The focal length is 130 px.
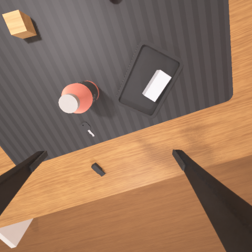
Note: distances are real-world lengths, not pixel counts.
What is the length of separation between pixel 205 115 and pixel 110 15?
331 mm

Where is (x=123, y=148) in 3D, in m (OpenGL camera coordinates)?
(-0.006, -0.066, -0.398)

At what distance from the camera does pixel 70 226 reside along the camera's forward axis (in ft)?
4.947

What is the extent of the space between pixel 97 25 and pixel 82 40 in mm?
45

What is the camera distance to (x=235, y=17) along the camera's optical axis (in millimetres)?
287

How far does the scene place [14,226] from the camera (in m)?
1.158

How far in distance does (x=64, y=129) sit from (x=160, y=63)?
11.86 inches

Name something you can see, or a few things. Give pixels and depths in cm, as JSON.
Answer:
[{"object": "block", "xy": [156, 85], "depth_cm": 29.7}, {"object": "bottle", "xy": [79, 97], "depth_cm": 22.3}, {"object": "plug", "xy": [97, 169], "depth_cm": 40.7}, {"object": "key", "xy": [86, 128], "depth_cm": 36.7}]

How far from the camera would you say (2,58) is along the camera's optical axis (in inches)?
11.82

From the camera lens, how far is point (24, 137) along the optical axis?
376mm

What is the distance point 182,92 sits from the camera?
1.121ft

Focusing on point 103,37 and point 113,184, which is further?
point 113,184

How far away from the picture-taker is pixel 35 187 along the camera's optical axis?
17.59 inches

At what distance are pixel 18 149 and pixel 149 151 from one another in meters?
0.392

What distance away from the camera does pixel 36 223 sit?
4.842 ft

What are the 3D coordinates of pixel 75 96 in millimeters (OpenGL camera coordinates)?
(-80, 47, -211)
